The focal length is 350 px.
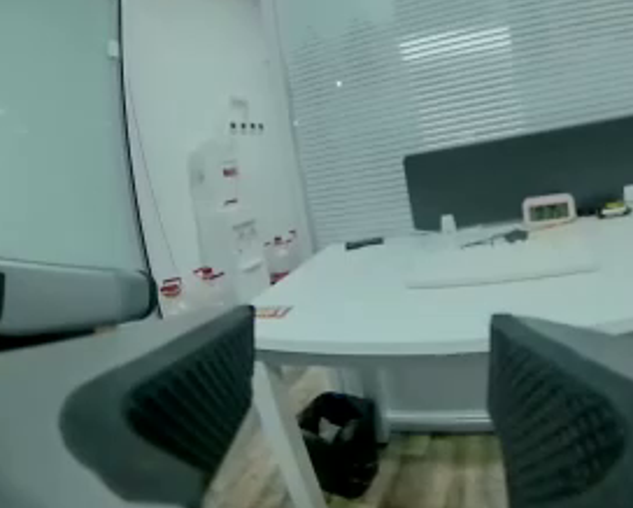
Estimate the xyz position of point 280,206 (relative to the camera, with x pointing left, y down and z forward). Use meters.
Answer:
(0.321, -0.410, 3.119)

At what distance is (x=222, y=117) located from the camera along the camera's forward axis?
2.52 m

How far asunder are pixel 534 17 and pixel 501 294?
2.745 feet

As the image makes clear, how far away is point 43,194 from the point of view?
126.5 centimetres

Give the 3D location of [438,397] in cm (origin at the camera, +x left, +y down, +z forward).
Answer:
(-41.7, 53.0, 124.6)

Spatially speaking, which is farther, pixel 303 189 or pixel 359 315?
pixel 303 189

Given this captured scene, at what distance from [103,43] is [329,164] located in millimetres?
1293

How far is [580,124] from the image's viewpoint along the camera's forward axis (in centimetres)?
75.4

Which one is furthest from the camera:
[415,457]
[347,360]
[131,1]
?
[131,1]

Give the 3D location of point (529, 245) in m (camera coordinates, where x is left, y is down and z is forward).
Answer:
(-0.439, 0.004, 0.667)

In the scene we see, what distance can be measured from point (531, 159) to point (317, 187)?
2.278 ft

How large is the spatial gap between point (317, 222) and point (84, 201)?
1.03m

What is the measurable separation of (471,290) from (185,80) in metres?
2.34

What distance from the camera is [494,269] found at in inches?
25.07

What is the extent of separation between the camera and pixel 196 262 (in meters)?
2.34

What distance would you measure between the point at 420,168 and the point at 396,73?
1.051 feet

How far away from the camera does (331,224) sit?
3.983ft

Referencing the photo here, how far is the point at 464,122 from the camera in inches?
36.85

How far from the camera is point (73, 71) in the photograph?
1287 millimetres

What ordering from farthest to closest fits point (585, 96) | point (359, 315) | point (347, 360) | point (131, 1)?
point (131, 1)
point (585, 96)
point (359, 315)
point (347, 360)

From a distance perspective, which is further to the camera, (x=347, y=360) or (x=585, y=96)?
(x=585, y=96)

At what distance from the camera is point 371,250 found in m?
1.03

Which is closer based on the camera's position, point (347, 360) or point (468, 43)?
point (347, 360)
